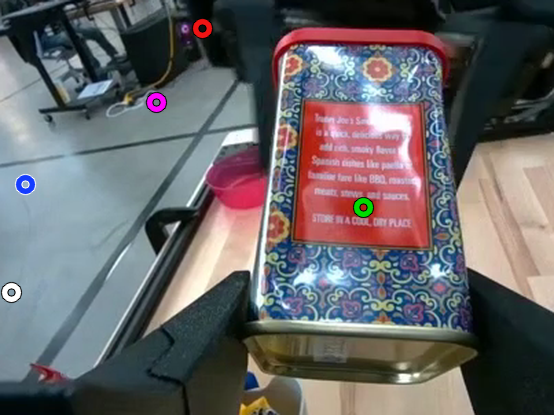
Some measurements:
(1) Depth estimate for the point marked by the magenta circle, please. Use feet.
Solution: 13.3 feet
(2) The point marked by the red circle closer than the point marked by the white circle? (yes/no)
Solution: Yes
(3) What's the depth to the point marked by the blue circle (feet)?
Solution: 10.7 feet
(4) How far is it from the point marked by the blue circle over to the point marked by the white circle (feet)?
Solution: 4.3 feet
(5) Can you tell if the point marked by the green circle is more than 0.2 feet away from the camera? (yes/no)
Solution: Yes
